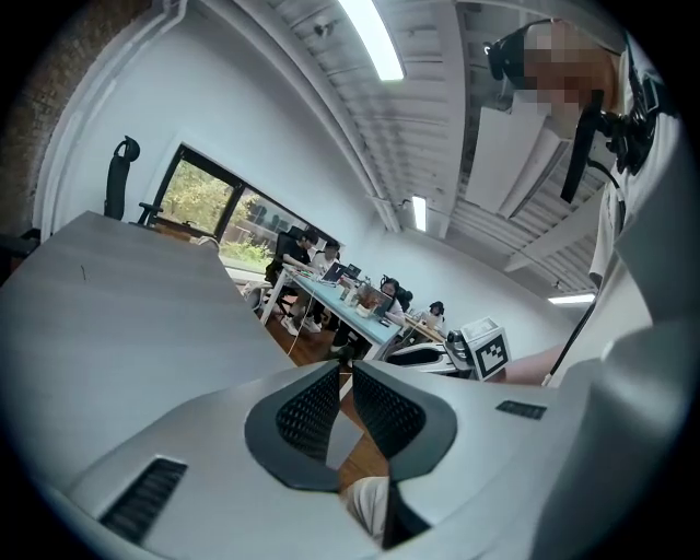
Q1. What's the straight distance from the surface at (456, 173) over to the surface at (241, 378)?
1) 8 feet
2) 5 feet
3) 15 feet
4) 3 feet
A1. 1

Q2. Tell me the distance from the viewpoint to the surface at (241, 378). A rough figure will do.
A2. 1 foot.

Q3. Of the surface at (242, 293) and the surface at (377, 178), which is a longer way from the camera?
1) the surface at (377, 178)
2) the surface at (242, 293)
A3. 1

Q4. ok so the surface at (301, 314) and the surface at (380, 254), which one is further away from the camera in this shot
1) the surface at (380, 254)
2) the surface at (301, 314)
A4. 1

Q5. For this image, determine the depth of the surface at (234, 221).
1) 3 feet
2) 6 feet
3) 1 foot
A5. 2

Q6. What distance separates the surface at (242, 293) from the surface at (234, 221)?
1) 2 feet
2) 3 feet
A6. 2

